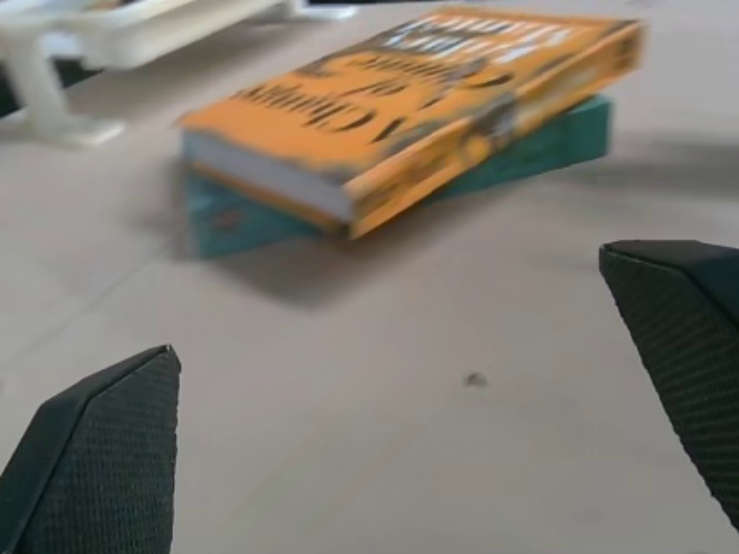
Q: How far are the book at (x=408, y=106) and the spot at pixel (x=125, y=534) from each other? Use a full sentence.
A: The vector from the book at (x=408, y=106) to the spot at pixel (x=125, y=534) has a length of 28.9 centimetres.
Q: Can you tell if the spot at pixel (x=294, y=266) is more than 60 centimetres away from the camera? (yes/no)
A: no
Q: Distance of the spot at pixel (x=720, y=392) relative to the spot at pixel (x=294, y=266)? Use a full sentence.
A: Measured in 3D, the distance from the spot at pixel (x=294, y=266) to the spot at pixel (x=720, y=392) is 26.3 centimetres.
Q: Does the book at (x=408, y=106) fall at a range of less than 26 centimetres from the camera? (yes/no)
A: no
Q: Distance of the spot at pixel (x=59, y=532) from the lens? Use a full sentence.
A: From the lens, the spot at pixel (x=59, y=532) is about 6.6 centimetres away.
Q: Out of the spot at pixel (x=643, y=283) and the spot at pixel (x=142, y=283), which is closer in? Use a full sentence.
A: Comparing the spot at pixel (x=643, y=283) with the spot at pixel (x=142, y=283), the nearer to the camera is the spot at pixel (x=643, y=283).
Q: camera to the spot at pixel (x=73, y=314) distance pls
Use a full sentence.
A: The distance from the camera to the spot at pixel (x=73, y=314) is 32.5 centimetres.
Q: Give me the range from the camera to the spot at pixel (x=125, y=534). Use a full sentence.
A: As far as I can tell, the spot at pixel (x=125, y=534) is 7.9 centimetres from the camera.
